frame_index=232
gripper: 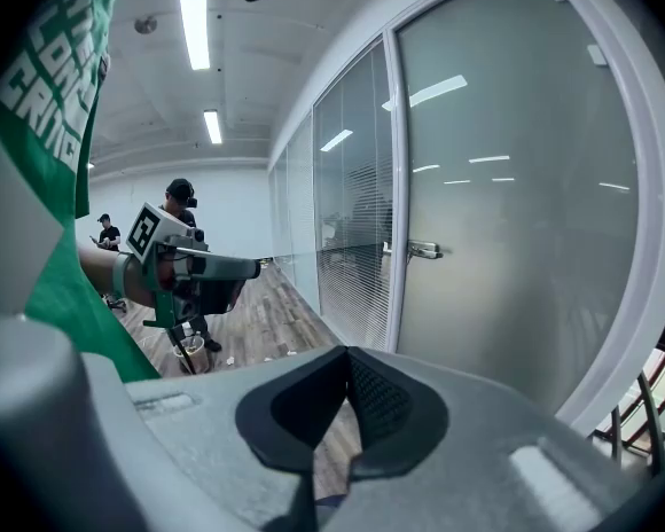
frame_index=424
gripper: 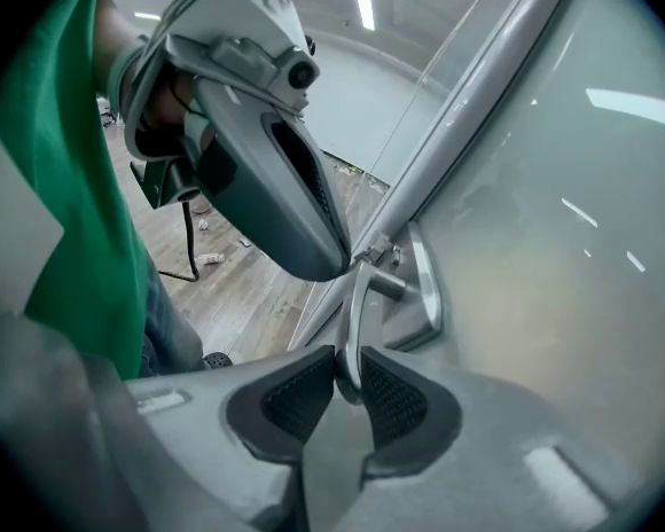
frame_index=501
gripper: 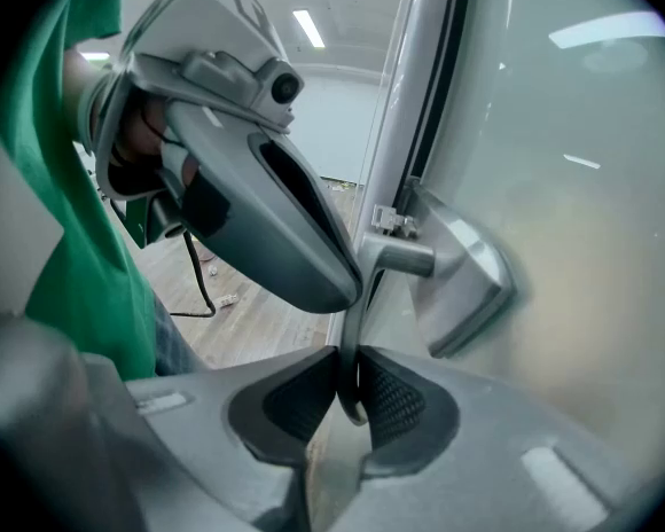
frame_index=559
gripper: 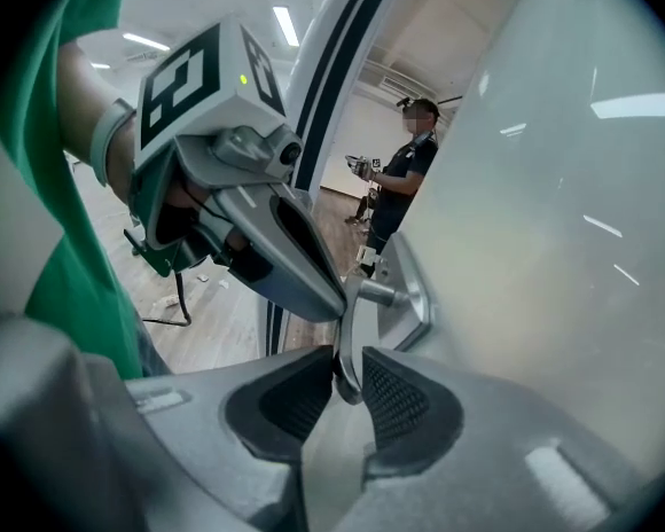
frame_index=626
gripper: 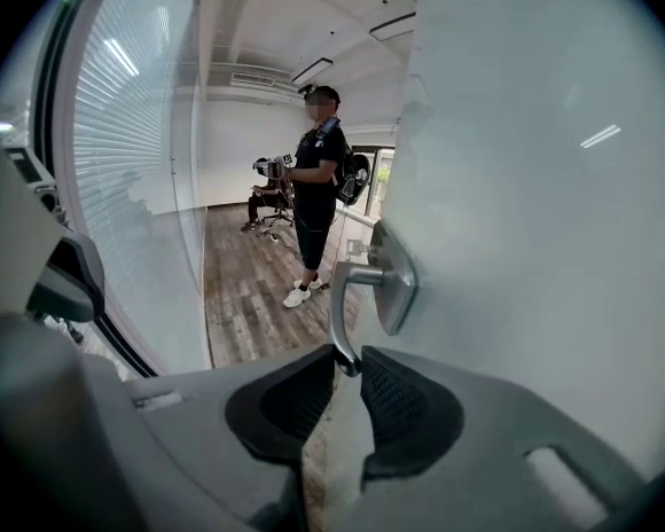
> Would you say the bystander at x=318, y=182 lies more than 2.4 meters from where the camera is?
no
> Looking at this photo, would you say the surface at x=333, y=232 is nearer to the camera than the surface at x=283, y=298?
no
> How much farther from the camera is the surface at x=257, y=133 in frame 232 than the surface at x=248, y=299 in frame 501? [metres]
2.3
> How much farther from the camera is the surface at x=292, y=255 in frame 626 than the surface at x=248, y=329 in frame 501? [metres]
1.3
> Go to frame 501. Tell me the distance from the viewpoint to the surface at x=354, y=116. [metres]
3.2
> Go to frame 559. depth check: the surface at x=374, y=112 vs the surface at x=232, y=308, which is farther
surface at x=374, y=112
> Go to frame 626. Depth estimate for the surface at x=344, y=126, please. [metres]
3.6
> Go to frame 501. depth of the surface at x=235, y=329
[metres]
1.1
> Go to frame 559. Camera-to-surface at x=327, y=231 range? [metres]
2.8
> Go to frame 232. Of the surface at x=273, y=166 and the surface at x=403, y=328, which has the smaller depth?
surface at x=403, y=328
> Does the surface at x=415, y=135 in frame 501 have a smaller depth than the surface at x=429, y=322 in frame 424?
no
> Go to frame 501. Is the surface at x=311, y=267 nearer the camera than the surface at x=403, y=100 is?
yes
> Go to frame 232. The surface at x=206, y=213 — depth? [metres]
3.8
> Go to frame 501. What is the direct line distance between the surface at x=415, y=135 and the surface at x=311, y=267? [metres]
0.2
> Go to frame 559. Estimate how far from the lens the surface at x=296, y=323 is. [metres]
1.3
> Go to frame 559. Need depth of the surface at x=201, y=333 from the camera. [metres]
1.0
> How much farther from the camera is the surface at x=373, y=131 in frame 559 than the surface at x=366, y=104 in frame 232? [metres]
2.8
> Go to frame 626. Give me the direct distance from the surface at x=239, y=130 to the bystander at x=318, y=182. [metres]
4.1
